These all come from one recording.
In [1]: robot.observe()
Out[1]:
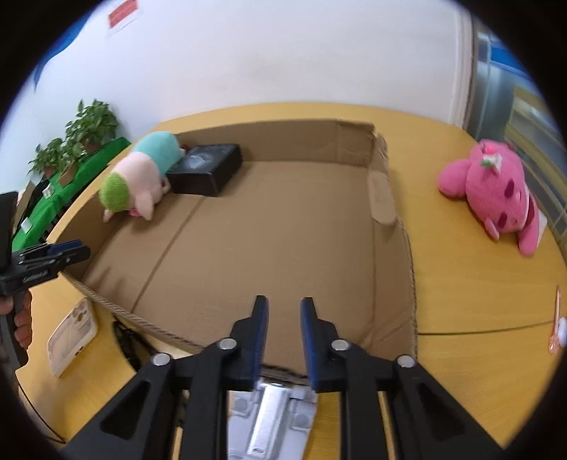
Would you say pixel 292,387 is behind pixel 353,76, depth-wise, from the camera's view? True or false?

False.

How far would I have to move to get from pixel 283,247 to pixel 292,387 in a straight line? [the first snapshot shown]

0.142 m or so.

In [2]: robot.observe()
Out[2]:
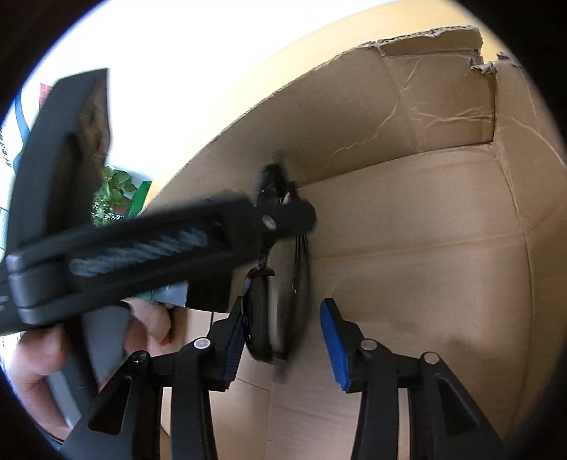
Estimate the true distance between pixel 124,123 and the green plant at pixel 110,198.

Roughly 0.438 m in a straight line.

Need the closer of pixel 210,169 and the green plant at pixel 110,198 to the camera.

That's pixel 210,169.

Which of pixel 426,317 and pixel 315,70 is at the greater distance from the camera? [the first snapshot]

It would be pixel 315,70.

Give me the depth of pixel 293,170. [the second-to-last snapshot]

About 0.332 m.

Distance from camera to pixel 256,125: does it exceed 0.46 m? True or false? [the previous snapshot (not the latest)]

False.

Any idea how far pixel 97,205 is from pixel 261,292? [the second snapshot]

About 1.254 m.

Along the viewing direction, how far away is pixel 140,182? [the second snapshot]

The camera is 1.009 m from pixel 140,182.

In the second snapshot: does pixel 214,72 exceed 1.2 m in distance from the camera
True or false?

False.

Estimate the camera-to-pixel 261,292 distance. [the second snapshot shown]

It's roughly 0.110 m from the lens.

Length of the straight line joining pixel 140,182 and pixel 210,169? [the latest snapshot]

Roughly 1.179 m in a straight line.

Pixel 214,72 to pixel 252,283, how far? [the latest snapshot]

They're about 0.714 m apart.

